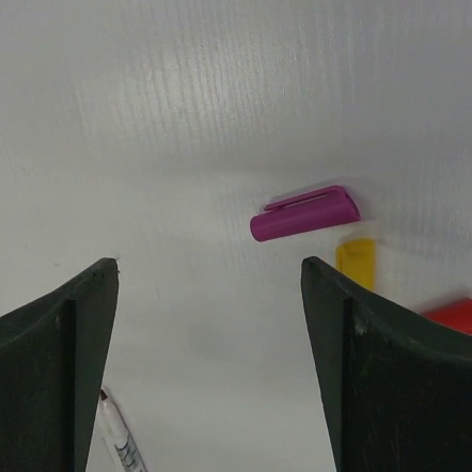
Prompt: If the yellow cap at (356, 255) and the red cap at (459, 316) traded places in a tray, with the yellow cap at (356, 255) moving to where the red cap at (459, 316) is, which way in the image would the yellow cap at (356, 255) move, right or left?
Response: right

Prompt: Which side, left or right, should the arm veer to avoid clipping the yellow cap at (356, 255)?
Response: left

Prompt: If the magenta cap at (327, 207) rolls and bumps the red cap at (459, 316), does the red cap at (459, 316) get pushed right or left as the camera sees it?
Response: right

